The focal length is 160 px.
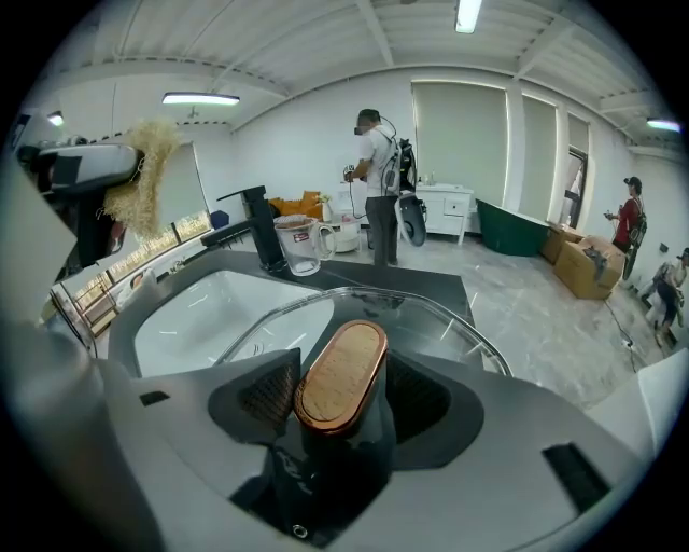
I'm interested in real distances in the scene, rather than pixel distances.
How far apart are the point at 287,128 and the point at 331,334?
12.589 feet

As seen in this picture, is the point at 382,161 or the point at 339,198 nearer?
the point at 382,161

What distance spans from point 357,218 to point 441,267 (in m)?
1.172

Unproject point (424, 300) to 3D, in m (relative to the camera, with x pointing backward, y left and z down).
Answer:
(-0.211, -0.111, 0.037)

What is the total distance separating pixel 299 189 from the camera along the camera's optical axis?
3.090 metres

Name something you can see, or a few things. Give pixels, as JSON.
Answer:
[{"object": "glass pot lid", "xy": [458, 332]}]

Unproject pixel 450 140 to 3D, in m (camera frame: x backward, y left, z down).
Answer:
(-1.775, -1.587, -1.984)

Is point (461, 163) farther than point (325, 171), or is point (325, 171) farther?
point (325, 171)

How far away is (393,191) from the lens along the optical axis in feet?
4.016

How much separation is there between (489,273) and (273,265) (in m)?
2.037

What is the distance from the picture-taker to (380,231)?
1426 millimetres

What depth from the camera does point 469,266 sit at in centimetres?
157.6

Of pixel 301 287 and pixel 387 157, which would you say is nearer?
pixel 301 287

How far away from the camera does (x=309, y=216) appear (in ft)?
8.863

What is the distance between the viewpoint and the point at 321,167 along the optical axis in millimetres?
2695

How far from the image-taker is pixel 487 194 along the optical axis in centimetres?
194.2

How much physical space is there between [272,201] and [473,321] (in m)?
4.024

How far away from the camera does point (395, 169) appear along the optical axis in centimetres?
112.0
